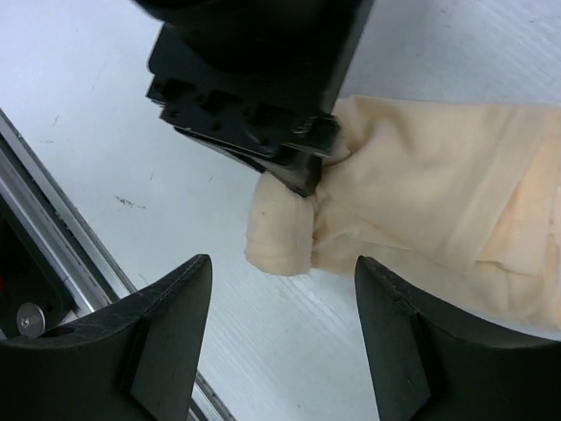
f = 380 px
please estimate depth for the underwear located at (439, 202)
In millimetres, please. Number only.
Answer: 202
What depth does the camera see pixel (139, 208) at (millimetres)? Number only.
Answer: 279
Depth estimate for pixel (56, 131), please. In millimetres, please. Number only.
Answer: 308
